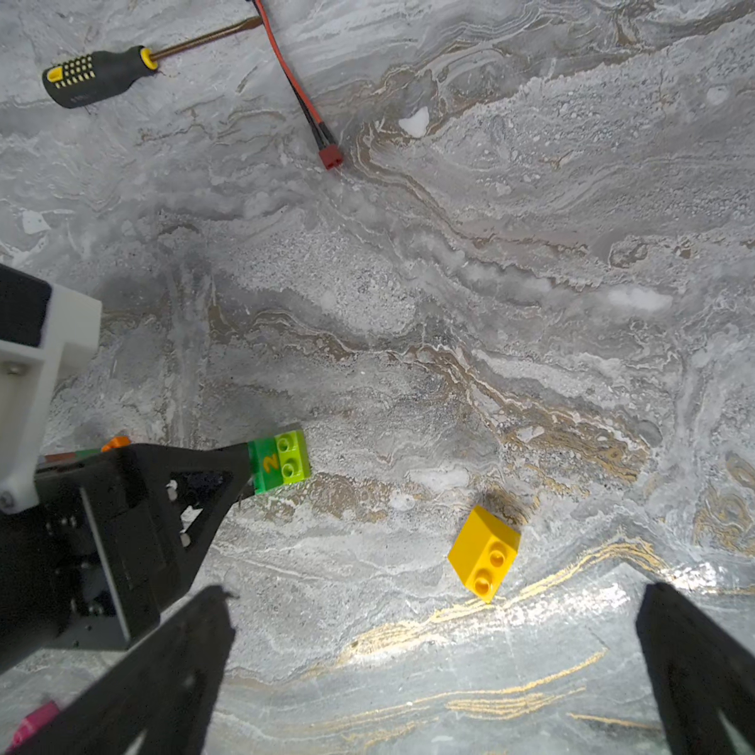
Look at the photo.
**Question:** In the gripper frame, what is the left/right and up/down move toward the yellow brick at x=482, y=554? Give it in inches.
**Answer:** It's 0.8 in right and 3.9 in down.

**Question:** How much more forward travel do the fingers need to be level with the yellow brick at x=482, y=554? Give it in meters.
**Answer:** 0.103 m forward.

